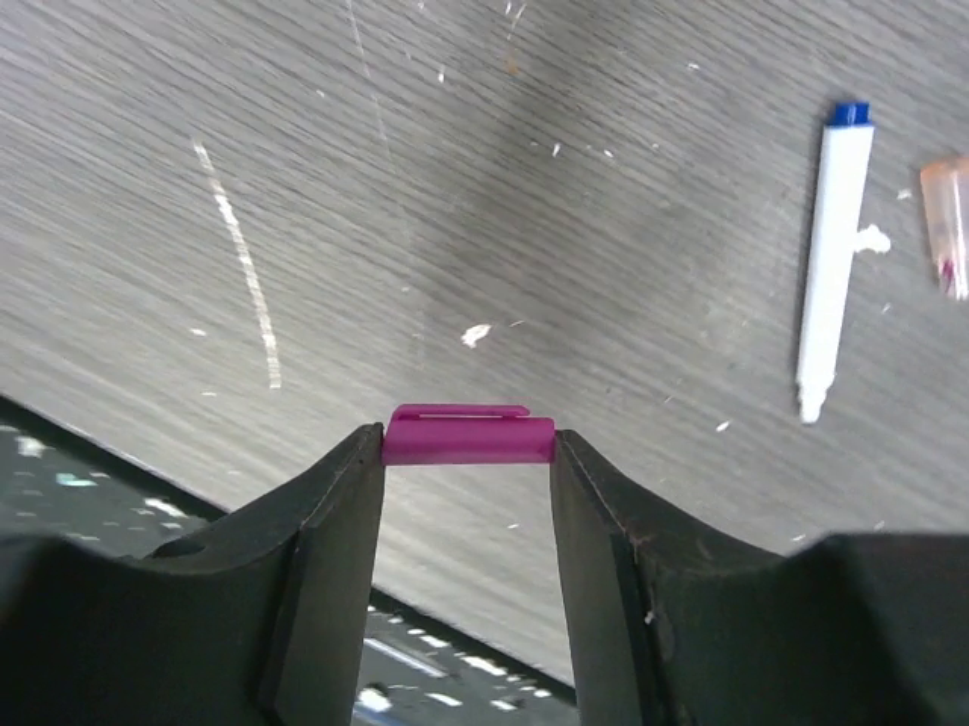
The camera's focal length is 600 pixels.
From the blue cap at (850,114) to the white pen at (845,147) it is 0.7 cm.
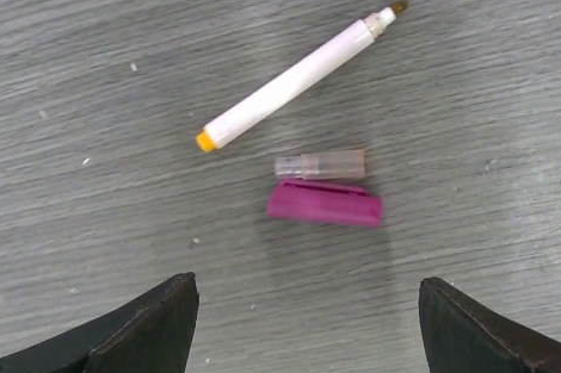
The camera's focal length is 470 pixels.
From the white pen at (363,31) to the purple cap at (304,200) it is 6.2 cm.
